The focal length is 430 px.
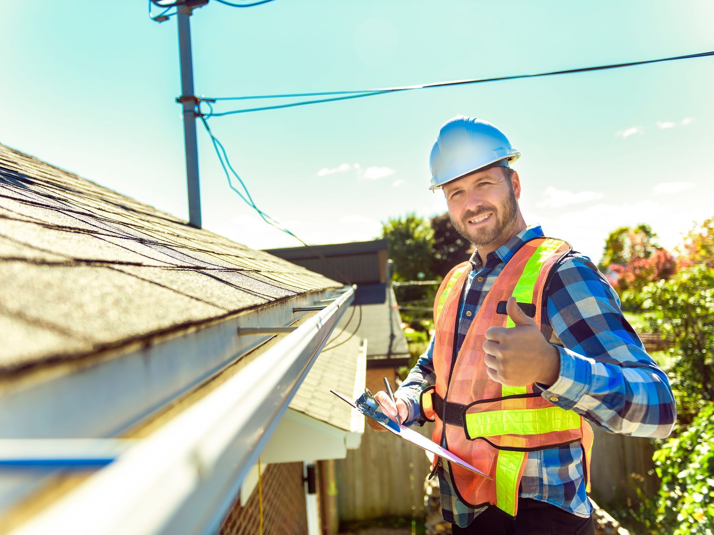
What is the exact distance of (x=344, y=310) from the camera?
267 centimetres

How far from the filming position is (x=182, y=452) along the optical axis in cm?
42

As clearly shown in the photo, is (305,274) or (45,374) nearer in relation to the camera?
(45,374)

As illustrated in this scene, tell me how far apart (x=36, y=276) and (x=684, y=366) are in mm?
8051

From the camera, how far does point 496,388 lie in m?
1.73

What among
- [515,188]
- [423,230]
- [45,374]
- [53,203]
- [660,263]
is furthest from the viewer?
[423,230]

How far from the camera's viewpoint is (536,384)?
1.43 m

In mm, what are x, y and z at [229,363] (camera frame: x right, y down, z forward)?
(-302, 227, 1024)

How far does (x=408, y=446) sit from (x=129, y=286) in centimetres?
889

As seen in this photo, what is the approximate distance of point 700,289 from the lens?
21.3 feet

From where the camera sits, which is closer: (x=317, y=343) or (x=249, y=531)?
(x=317, y=343)

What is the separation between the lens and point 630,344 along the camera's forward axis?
4.80 ft

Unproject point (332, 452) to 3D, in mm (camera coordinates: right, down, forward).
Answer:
(-186, 1418, 3328)

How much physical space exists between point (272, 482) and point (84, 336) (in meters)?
3.84

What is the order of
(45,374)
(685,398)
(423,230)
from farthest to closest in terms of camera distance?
(423,230)
(685,398)
(45,374)

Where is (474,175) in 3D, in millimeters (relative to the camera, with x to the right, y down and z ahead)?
(577, -454, 2142)

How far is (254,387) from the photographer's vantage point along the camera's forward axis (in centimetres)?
64

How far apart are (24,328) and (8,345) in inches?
2.2

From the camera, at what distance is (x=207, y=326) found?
91cm

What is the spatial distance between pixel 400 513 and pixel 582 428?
27.1 ft

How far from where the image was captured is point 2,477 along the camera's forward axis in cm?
44

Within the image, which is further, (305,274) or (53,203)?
(305,274)

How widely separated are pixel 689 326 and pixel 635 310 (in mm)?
16012
